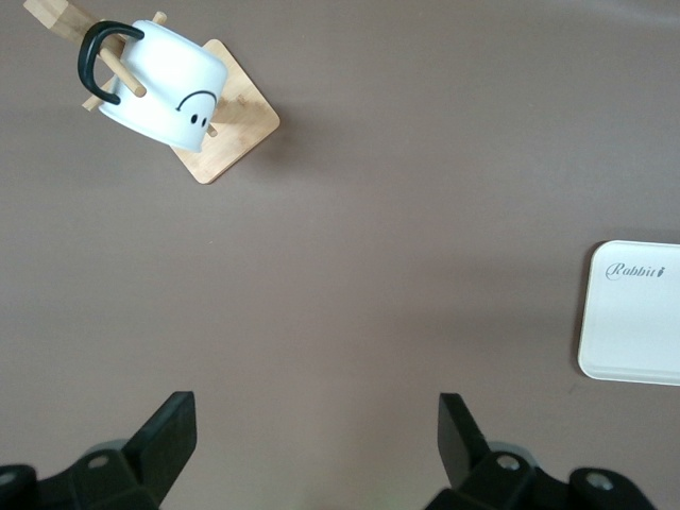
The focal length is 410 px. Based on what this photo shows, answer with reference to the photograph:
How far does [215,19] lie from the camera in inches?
24.37

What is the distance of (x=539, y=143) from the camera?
0.62m

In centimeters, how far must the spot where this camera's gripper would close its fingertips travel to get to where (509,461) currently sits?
8.1

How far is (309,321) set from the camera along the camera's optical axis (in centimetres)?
66.6

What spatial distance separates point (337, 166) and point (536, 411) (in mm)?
510

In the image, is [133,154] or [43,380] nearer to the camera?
[133,154]

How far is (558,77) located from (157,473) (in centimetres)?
69.9

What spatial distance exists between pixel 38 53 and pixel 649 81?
3.046 ft

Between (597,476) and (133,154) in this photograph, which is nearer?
(597,476)

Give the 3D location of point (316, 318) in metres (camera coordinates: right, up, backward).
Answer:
(-0.044, -0.095, -0.665)

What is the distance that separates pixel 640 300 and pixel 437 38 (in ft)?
1.67

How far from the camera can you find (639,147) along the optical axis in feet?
2.02

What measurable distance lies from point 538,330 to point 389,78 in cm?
45.7

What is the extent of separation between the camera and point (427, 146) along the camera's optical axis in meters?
0.63

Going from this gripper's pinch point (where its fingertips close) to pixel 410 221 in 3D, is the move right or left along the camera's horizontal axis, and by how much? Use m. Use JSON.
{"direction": "right", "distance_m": 0.115}

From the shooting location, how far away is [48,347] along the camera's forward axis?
691 mm

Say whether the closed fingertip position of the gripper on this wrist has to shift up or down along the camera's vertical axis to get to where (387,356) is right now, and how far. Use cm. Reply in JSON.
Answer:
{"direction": "down", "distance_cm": 9.5}

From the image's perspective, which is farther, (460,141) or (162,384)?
(162,384)

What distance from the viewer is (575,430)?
668 millimetres

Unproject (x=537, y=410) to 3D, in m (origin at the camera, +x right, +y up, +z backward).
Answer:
(0.316, -0.247, -0.667)

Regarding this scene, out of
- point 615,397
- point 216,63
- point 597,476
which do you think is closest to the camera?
point 597,476

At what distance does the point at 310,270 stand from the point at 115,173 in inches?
13.71

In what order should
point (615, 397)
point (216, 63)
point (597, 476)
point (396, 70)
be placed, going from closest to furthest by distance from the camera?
point (597, 476) → point (216, 63) → point (396, 70) → point (615, 397)

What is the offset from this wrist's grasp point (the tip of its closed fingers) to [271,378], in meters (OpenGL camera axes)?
(-0.109, -0.135, -0.516)

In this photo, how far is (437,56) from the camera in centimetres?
61.2

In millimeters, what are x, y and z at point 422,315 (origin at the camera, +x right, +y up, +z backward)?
(126, -89, -657)

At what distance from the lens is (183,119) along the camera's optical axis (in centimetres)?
36.0
